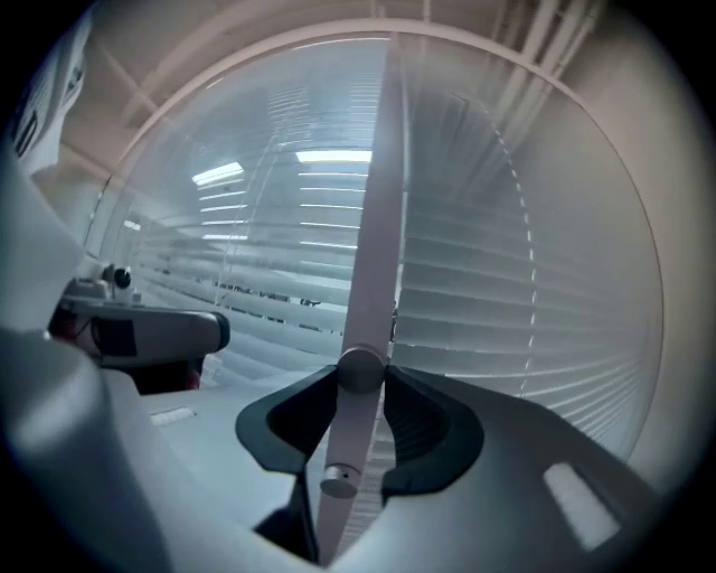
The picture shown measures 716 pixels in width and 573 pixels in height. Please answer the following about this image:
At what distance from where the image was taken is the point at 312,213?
0.620 feet

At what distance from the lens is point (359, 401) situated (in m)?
0.101

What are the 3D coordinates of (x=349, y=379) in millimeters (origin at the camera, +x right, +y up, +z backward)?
(-7, -63, -101)

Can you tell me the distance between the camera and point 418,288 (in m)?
0.150

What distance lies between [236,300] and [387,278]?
192 mm

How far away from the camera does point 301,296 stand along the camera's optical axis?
0.580ft

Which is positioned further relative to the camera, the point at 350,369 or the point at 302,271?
the point at 302,271

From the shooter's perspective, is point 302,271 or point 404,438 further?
point 302,271

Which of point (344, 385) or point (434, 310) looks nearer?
point (344, 385)

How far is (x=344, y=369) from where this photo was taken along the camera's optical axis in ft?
0.334

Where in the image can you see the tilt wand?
(348, 442)

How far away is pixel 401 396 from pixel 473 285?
0.123 meters

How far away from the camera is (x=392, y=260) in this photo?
11.5 cm

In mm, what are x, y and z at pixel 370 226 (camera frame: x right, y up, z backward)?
(8, 41, -117)

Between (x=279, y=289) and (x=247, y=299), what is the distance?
1.90 inches

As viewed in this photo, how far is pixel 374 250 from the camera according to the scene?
0.380ft

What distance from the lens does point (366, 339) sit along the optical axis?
0.113 metres

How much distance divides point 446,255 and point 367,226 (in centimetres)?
8.5
